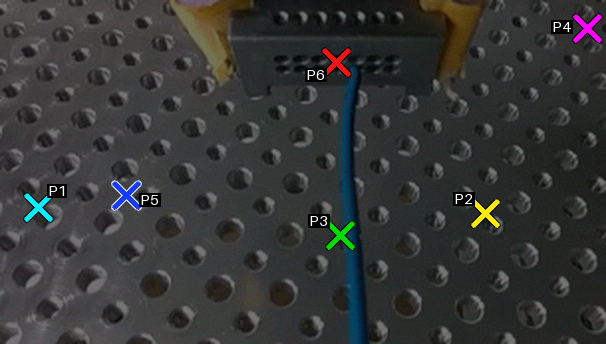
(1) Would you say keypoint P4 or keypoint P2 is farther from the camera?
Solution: keypoint P4
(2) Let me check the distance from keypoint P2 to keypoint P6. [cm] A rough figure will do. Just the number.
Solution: 11
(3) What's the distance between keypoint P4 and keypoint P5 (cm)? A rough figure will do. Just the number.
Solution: 20
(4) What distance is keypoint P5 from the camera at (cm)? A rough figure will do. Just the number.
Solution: 21
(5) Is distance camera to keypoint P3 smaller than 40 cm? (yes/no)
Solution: yes
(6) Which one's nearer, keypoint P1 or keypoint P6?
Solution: keypoint P6
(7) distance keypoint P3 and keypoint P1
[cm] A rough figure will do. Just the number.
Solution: 10
